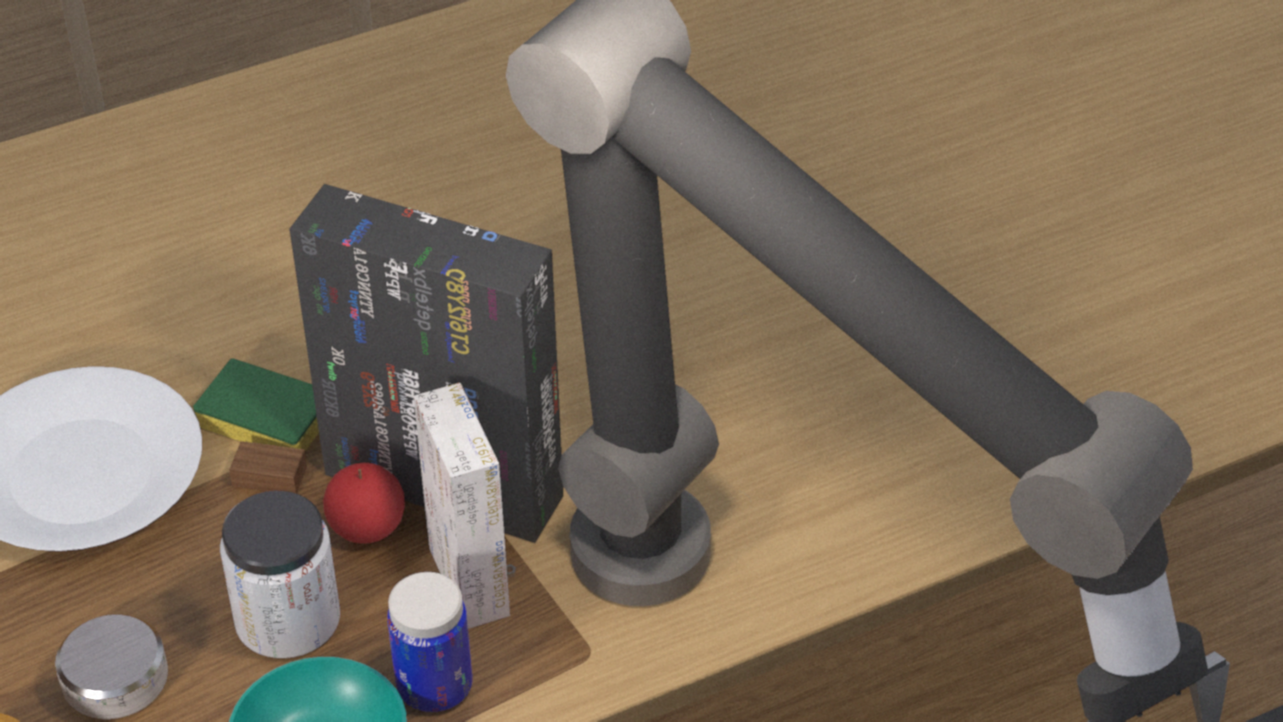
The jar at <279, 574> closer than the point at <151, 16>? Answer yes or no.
Yes.
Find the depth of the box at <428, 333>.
That's 6.6 ft.
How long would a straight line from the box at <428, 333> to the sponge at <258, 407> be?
The distance is about 0.9 ft.
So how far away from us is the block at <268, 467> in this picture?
Depth: 7.1 ft.
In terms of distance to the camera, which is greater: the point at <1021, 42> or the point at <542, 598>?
The more distant is the point at <1021, 42>.
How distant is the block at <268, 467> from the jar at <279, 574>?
About 0.7 ft.
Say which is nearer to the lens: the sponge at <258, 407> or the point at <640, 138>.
It's the point at <640, 138>.
